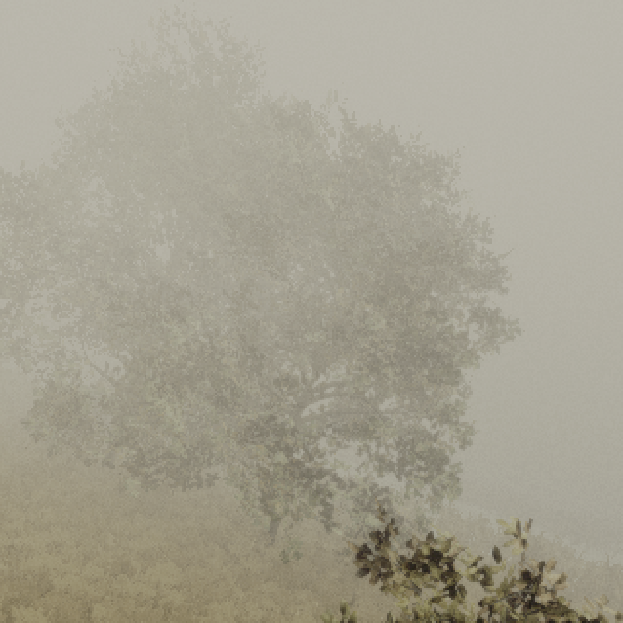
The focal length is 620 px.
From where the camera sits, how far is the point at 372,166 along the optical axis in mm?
16414

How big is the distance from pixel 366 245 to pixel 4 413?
64.4ft

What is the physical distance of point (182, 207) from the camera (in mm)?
20177

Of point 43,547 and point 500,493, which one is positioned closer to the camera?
point 43,547

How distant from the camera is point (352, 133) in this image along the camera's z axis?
17.1 meters

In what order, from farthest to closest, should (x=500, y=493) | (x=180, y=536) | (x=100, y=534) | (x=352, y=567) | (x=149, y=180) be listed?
(x=500, y=493), (x=149, y=180), (x=352, y=567), (x=180, y=536), (x=100, y=534)

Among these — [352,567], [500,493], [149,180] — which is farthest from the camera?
[500,493]

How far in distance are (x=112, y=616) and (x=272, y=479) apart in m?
5.43

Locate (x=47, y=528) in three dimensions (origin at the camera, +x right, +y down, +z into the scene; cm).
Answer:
(-576, 480, 1405)

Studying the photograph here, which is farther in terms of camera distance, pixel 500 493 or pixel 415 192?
pixel 500 493

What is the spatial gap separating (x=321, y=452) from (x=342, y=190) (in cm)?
665

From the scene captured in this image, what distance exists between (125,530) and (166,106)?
13.1 meters

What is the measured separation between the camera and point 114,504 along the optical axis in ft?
56.1

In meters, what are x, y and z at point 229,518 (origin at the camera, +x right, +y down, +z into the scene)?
(-2.36, 6.14, 18.47)

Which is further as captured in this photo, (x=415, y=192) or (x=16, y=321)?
(x=16, y=321)

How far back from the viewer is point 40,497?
1527 cm

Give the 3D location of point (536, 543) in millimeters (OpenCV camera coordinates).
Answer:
(9436, 9699, 25079)

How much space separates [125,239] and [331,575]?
13778mm

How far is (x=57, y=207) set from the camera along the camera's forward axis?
21.7 metres

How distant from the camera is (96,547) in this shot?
44.4ft

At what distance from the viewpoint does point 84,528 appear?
47.9ft

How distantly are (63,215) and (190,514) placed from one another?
11.5m
